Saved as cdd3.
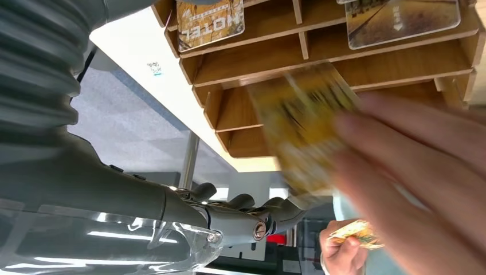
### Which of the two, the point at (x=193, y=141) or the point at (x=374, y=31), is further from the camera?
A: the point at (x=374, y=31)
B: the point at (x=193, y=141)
B

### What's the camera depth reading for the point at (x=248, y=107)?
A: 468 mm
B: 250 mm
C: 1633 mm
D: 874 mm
B

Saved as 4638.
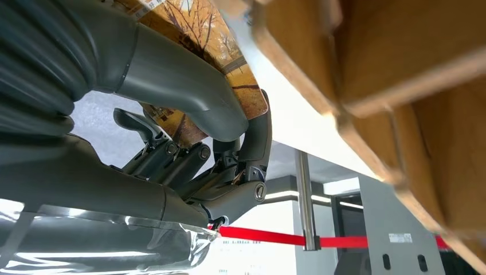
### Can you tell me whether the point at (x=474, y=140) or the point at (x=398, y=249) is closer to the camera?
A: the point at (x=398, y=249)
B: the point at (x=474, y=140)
B

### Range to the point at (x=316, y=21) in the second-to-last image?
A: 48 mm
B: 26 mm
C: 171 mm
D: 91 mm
C

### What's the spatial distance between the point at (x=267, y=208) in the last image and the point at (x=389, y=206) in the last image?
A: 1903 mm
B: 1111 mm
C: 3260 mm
A

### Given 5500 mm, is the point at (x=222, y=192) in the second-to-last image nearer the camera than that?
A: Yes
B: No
A

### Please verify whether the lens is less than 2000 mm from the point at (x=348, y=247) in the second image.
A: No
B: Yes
B

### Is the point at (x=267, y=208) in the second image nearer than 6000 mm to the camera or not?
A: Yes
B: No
A

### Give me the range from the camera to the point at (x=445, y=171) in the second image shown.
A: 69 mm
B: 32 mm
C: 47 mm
A

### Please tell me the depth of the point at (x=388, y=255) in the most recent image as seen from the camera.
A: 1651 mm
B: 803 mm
B

